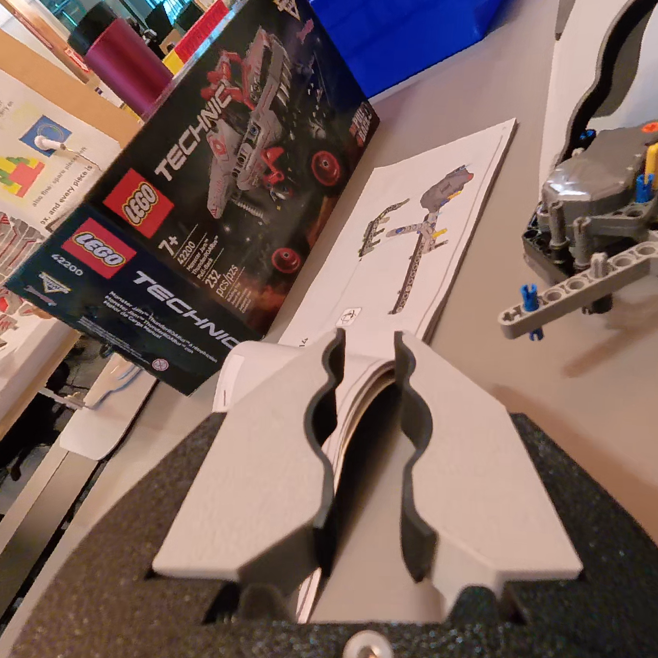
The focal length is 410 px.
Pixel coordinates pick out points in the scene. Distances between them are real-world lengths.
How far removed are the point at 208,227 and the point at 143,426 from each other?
193mm

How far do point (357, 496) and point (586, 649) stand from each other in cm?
14.5

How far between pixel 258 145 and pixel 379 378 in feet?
0.748

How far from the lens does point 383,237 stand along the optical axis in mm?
304

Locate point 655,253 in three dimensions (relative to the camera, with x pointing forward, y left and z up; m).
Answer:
(0.129, -0.108, 0.025)

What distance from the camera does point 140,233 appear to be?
0.277 meters

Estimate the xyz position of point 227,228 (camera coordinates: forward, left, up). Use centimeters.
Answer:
(31.5, 7.0, 7.0)

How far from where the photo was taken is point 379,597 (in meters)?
0.149

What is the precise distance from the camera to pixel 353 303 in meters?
0.276

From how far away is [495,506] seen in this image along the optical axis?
0.068m

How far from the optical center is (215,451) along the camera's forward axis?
0.281 ft

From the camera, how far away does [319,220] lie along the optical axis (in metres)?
0.377

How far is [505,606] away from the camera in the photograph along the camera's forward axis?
0.182ft

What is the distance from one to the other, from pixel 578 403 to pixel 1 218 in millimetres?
403

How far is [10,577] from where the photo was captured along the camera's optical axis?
0.373m

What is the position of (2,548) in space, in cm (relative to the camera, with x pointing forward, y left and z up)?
(42.6, 32.4, -22.2)

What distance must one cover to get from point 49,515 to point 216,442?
16.43 inches

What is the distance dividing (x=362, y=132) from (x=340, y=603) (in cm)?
39.7
